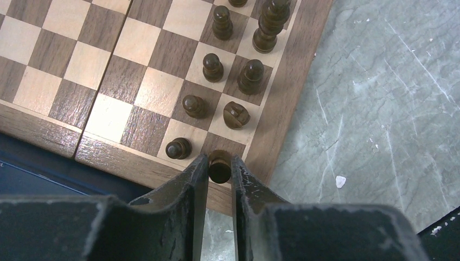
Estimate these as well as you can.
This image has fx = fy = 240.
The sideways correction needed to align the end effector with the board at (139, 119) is 6.1 cm to the left.
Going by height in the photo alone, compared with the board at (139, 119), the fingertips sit lower.
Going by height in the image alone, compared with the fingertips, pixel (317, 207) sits lower.
